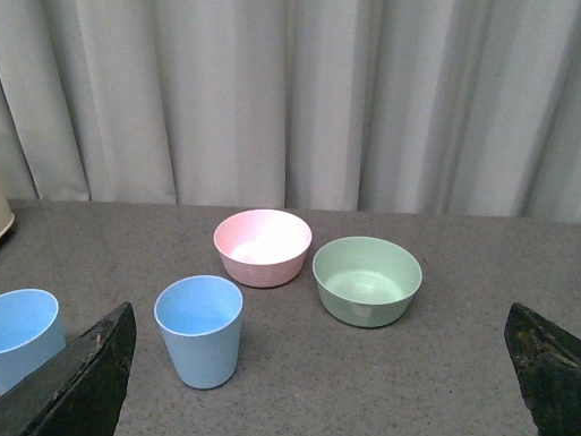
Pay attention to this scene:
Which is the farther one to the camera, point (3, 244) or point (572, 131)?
point (572, 131)

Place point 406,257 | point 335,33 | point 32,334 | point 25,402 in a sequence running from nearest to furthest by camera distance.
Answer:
point 25,402, point 32,334, point 406,257, point 335,33

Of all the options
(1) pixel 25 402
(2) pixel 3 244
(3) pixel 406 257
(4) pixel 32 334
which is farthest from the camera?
(2) pixel 3 244

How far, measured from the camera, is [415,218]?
0.695 metres

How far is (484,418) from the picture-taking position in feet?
1.298

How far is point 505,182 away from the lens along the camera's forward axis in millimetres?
687

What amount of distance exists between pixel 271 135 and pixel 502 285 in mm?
361

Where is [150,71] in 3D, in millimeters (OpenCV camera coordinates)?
(-189, -197, 598)

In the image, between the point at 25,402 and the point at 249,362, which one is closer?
the point at 25,402

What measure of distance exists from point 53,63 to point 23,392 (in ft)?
2.139

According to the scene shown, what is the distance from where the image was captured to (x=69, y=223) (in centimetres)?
66.0

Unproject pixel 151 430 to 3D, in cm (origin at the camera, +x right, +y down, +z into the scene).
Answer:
(-11.8, 18.0, 37.7)

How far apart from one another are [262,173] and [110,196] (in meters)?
0.254

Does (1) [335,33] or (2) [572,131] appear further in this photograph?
(2) [572,131]

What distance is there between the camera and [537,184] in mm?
714

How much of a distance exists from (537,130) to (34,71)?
2.274 ft

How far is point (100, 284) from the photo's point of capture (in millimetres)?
542

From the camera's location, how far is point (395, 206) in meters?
0.730

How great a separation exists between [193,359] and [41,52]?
468 millimetres

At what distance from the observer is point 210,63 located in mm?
592

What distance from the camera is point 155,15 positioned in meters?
0.576

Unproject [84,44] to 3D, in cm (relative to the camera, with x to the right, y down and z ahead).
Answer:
(-26.4, -22.2, 56.3)

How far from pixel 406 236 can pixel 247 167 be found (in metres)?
0.251
